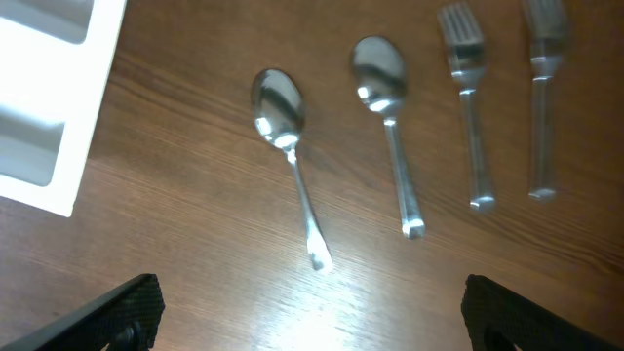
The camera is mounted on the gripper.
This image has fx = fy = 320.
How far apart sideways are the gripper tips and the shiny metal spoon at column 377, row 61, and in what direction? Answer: 5.7 cm to the right.
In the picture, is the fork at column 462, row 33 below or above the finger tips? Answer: Above.
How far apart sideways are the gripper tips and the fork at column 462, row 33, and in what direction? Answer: 12.9 cm to the right.
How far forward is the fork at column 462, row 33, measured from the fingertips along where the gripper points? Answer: 22.2 cm.
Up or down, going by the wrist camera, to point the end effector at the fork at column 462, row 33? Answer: Up.
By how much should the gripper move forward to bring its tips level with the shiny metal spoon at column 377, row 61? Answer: 21.2 cm.
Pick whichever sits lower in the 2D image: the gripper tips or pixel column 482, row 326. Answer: Pixel column 482, row 326.
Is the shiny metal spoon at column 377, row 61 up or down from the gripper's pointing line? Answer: Up.
